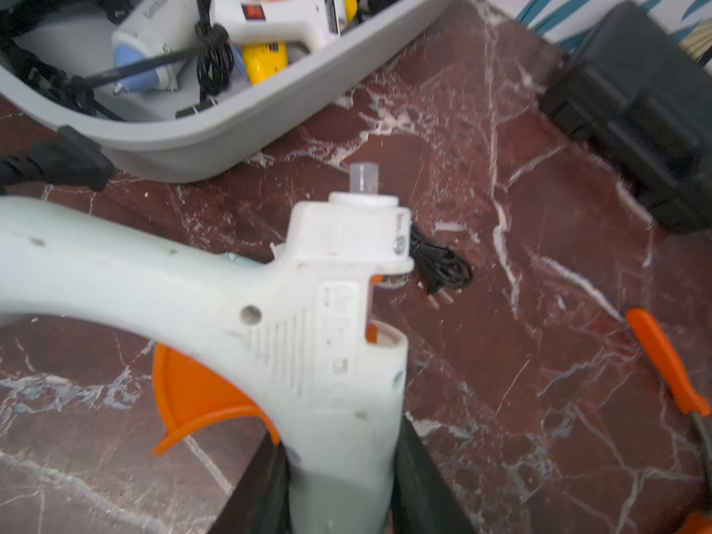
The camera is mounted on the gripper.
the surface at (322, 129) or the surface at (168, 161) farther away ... surface at (322, 129)
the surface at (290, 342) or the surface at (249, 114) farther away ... surface at (249, 114)
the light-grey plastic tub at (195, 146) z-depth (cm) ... 16.6
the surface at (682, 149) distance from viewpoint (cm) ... 35.5
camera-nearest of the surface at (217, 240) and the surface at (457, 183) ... surface at (217, 240)
